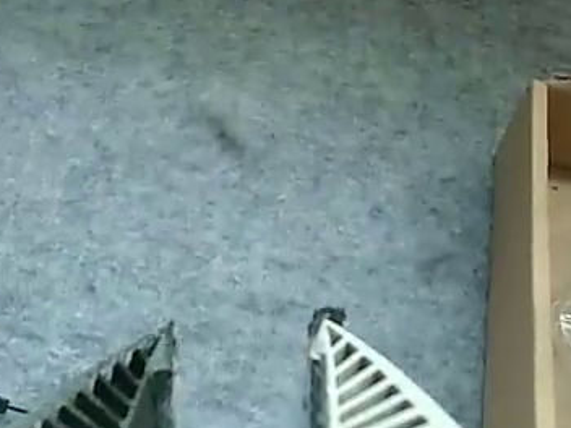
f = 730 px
> Quick one: depth of the spot at x=255, y=8?
A. 48.5cm
B. 68.3cm
C. 24.4cm
D. 34.4cm
D.
> What's the distance to the spot at x=443, y=10 from the camera position?
A. 22.9cm
B. 36.2cm
B.
> Check whether the distance from the camera to the spot at x=339, y=174 exceeds 12cm.
A. Yes
B. No
A.
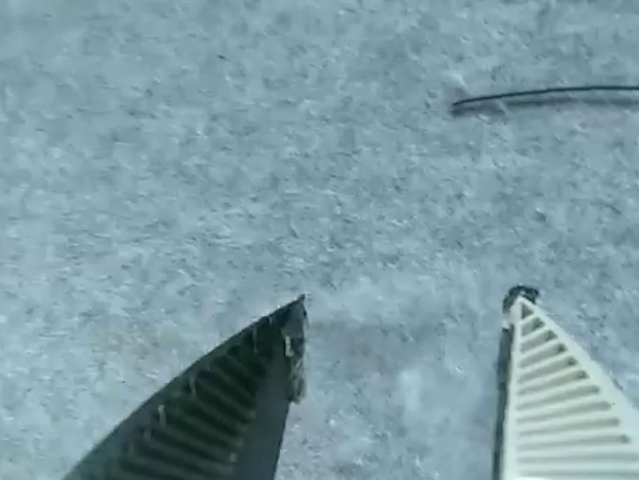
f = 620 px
> Quick one: depth of the spot at x=88, y=82?
A. 11.1cm
B. 23.6cm
B.
> What's the distance to the spot at x=423, y=172 from the camera position?
A. 28.0cm
B. 19.2cm
B.
> Check whether the distance from the camera to the spot at x=442, y=447 exceeds 10cm.
A. No
B. Yes
B.
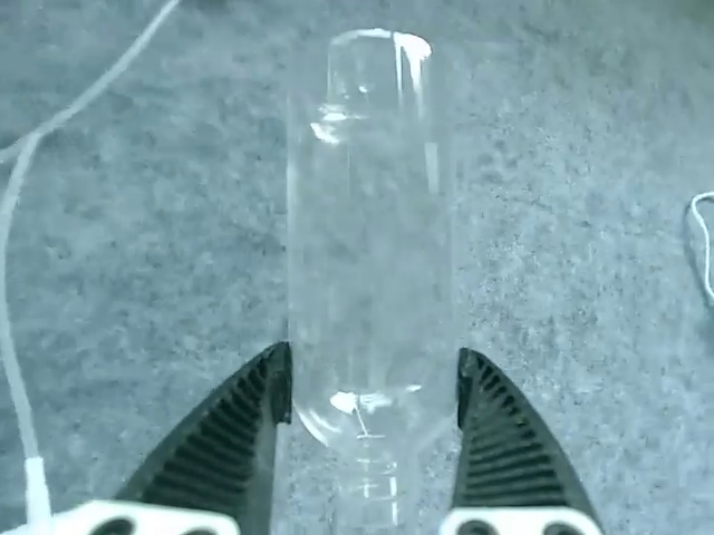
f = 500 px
> Quick one: depth of the grey carpet located at x=580, y=166?
A. 25.6cm
B. 40.8cm
A.
> What's the distance to the spot at x=324, y=461 from the camera position?
A. 11.7cm
B. 17.1cm
C. 25.0cm
B.
> Check whether the distance from the camera to the spot at x=198, y=222 exceeds 40cm.
A. No
B. Yes
A.
